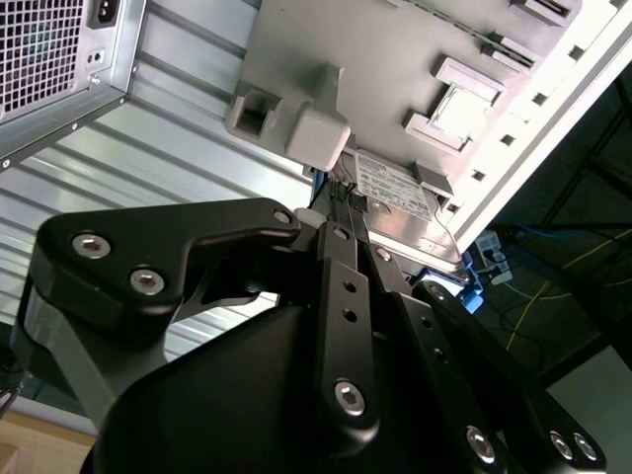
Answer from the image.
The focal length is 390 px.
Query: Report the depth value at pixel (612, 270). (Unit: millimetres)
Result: 1373 mm
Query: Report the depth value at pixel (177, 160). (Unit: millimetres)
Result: 374 mm
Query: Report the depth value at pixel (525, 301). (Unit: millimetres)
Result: 1467 mm
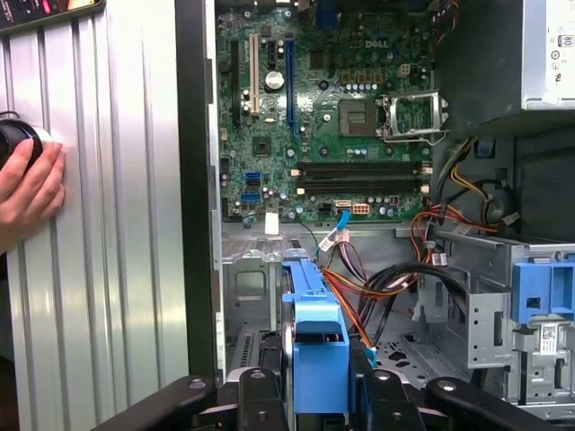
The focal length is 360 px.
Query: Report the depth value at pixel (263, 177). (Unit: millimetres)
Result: 409 mm
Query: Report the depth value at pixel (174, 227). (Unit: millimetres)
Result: 426 mm
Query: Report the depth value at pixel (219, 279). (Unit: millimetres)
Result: 263 mm
